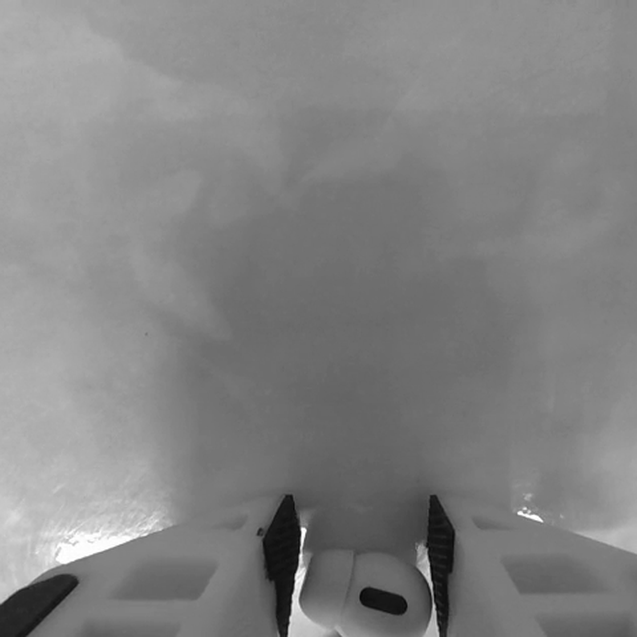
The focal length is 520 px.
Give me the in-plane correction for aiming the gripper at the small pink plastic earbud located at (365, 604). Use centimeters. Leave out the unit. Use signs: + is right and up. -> (0.0, -0.7)
